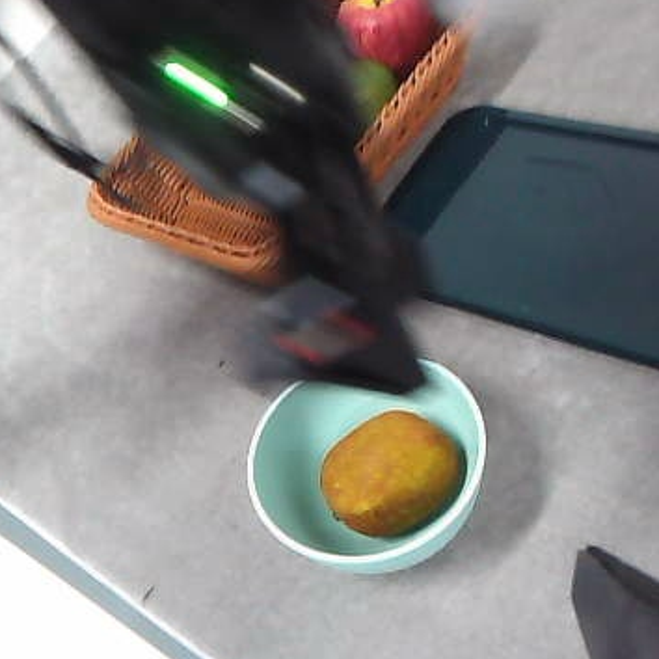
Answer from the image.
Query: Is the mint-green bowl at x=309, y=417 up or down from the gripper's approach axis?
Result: down
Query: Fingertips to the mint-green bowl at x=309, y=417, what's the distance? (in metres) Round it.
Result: 0.34
